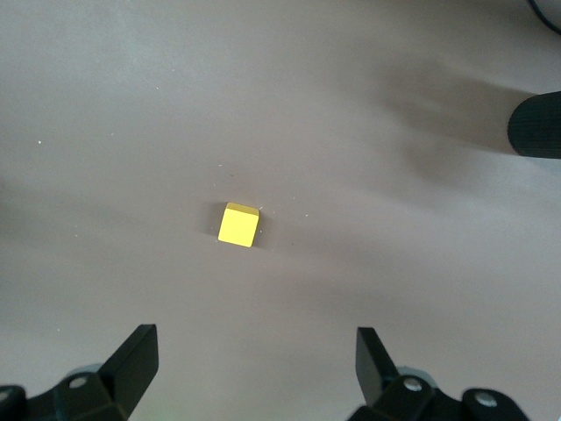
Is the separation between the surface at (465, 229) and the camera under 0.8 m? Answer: Yes
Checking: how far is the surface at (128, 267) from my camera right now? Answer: 54.2 cm
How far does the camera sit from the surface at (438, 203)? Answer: 54.9 cm
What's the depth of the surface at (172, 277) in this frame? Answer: 55.0 cm
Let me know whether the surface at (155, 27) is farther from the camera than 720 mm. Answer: No
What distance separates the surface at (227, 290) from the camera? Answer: 56.0 cm
